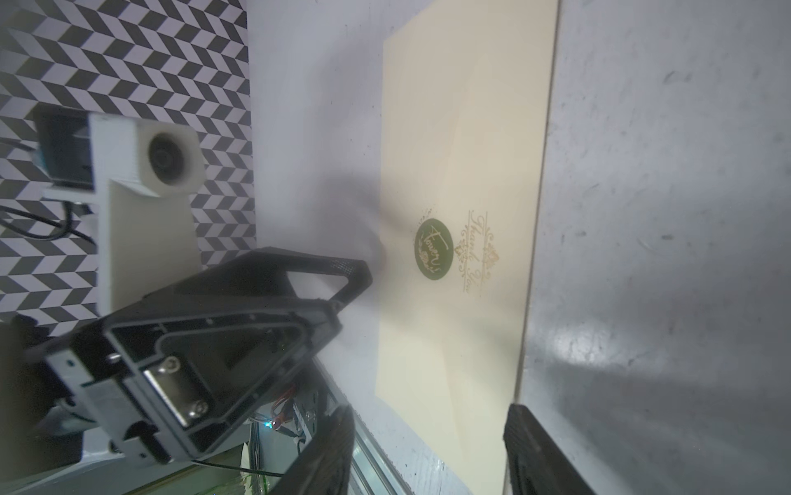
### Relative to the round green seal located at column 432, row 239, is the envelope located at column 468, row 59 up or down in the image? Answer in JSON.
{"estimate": "up"}

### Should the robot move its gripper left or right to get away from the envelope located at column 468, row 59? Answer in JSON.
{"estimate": "left"}

